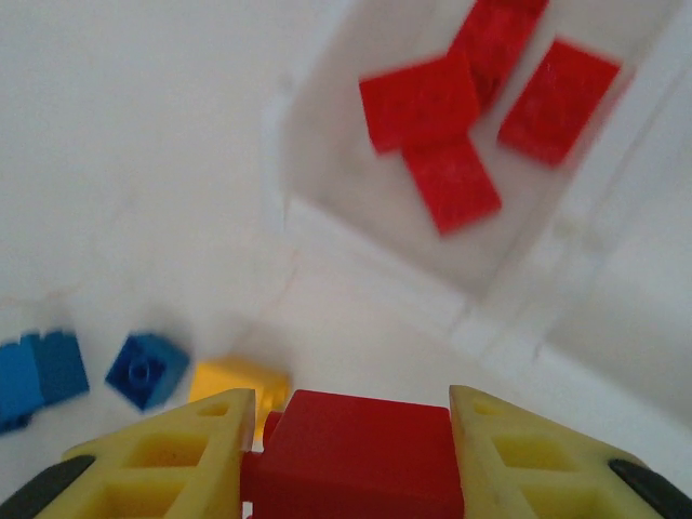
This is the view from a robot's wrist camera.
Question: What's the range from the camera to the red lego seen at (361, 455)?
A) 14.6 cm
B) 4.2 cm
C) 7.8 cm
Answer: C)

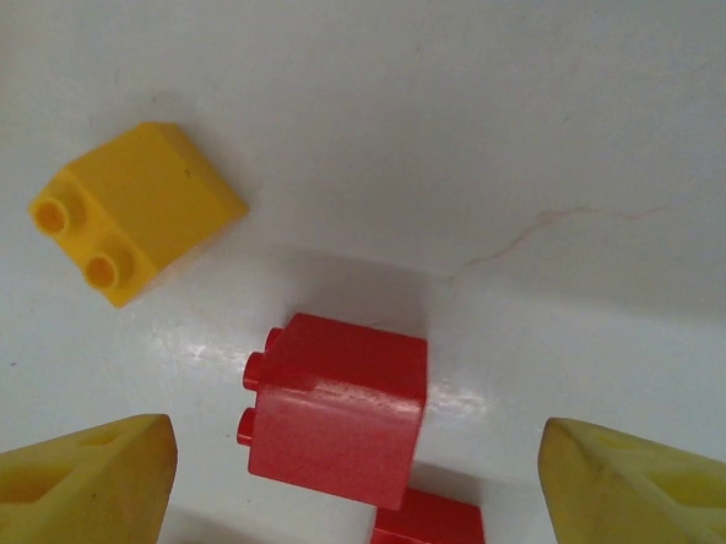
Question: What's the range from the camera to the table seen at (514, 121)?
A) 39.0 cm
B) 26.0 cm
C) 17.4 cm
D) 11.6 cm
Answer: D)

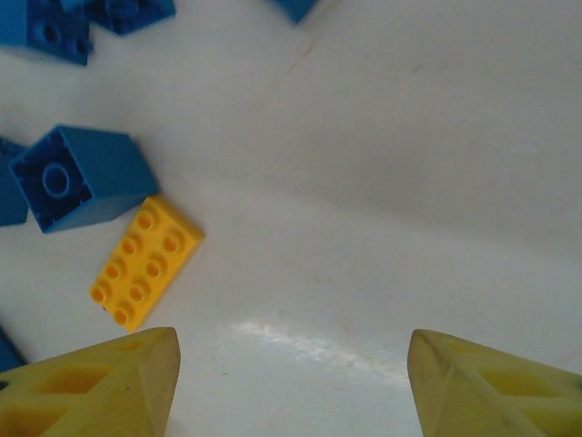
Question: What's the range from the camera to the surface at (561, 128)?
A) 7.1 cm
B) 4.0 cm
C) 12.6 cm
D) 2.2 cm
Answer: C)

